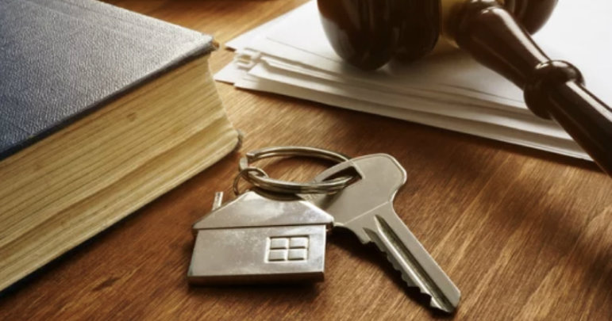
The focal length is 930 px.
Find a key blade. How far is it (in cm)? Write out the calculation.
Pixel: (412, 259)
Opposite edges: (373, 215), (456, 308)
Apparent size = √((456 − 373)² + (308 − 215)²) = 125 px
Real size ≈ 3.0 cm
Depth = focal length × real size / apparent size = 930 × 3.0 / 125 = 22.3 cm
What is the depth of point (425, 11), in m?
0.27
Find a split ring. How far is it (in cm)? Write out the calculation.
Pixel: (291, 185)
Opposite edges: (239, 168), (352, 177)
Apparent size = √((352 − 239)² + (177 − 168)²) = 113 px
Real size ≈ 3.0 cm
Depth = focal length × real size / apparent size = 930 × 3.0 / 113 = 24.7 cm
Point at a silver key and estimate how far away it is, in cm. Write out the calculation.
Pixel: (385, 223)
Opposite edges: (339, 165), (453, 311)
Apparent size = √((453 − 339)² + (311 − 165)²) = 185 px
Real size ≈ 4.7 cm
Depth = focal length × real size / apparent size = 930 × 4.7 / 185 = 23.6 cm
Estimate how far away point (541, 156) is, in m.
0.26
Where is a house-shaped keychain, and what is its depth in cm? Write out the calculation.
Pixel: (260, 242)
Opposite edges: (194, 250), (325, 232)
Apparent size = √((325 − 194)² + (250 − 232)²) = 132 px
Real size ≈ 3.3 cm
Depth = focal length × real size / apparent size = 930 × 3.3 / 132 = 23.2 cm
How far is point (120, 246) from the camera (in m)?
0.24
